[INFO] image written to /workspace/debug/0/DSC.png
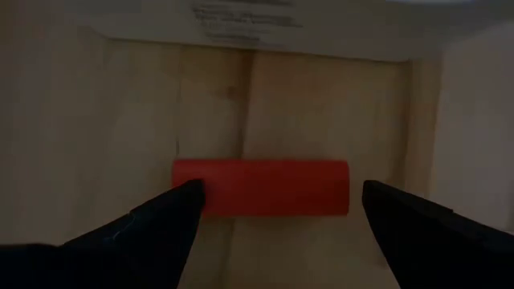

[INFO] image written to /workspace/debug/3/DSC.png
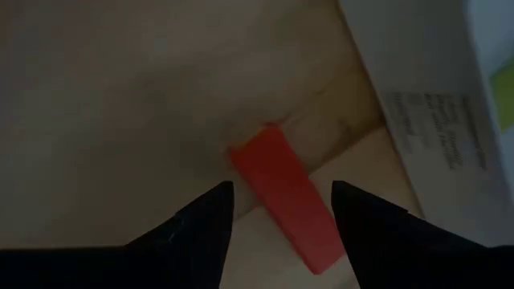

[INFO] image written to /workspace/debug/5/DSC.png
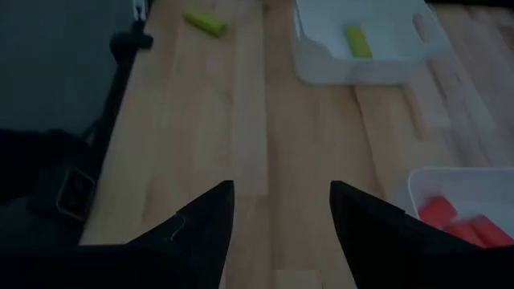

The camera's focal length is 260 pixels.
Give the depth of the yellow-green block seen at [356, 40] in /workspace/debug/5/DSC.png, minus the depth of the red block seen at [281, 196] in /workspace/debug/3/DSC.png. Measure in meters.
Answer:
0.304 m
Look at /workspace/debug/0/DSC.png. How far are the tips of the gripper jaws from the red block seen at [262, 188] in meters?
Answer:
About 0.010 m
